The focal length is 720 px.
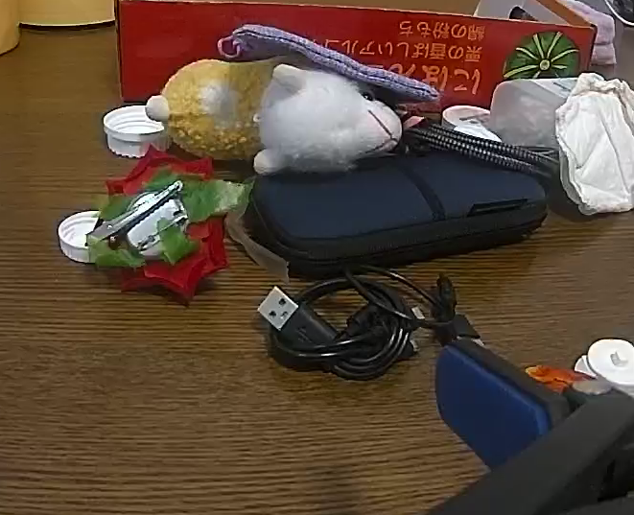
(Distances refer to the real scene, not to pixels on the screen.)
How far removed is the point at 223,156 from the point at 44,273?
12.3 cm

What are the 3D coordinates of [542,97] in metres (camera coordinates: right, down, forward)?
(0.134, -0.089, 0.398)

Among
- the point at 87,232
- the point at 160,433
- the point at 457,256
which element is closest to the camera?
the point at 160,433

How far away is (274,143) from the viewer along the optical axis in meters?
0.309

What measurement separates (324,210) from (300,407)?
0.309 ft

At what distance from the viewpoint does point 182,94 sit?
0.359 meters

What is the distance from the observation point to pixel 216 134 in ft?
1.186

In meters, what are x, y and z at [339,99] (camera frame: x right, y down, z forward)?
(0.010, -0.068, 0.304)

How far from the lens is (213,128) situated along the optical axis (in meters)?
0.359

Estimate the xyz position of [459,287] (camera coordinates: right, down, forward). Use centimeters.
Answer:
(6.3, 1.4, 31.3)

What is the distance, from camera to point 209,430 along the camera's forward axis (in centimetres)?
23.4

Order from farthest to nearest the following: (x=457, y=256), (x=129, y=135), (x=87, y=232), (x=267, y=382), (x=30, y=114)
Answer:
(x=30, y=114), (x=129, y=135), (x=457, y=256), (x=87, y=232), (x=267, y=382)

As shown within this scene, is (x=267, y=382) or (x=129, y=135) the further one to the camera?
(x=129, y=135)

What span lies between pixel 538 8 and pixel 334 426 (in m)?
0.435

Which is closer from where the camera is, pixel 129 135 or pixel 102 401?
pixel 102 401

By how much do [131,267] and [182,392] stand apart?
0.204 feet

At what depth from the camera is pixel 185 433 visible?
0.230m

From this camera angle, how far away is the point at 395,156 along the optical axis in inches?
13.71

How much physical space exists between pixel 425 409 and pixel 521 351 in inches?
2.16

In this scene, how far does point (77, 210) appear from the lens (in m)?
0.336

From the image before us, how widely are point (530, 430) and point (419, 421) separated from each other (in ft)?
0.453

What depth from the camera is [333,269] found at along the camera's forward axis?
303 millimetres

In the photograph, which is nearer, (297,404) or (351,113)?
(297,404)
